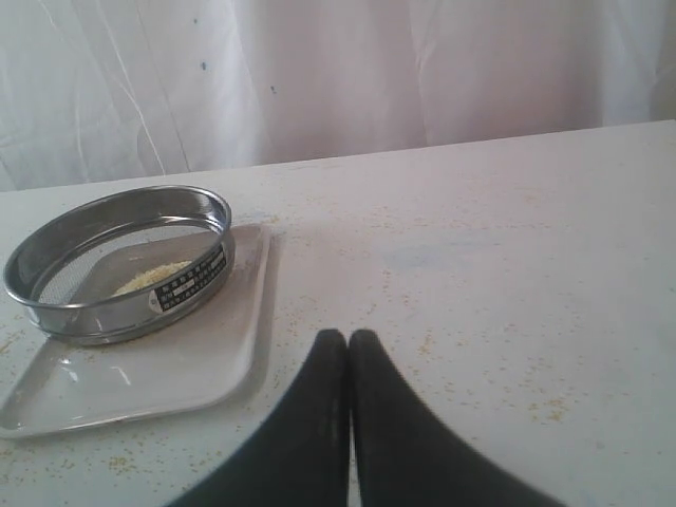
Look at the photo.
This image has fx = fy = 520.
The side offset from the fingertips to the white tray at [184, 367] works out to 12 cm to the left.
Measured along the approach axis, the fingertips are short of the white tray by 25 cm.
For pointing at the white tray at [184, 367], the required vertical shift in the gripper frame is down.
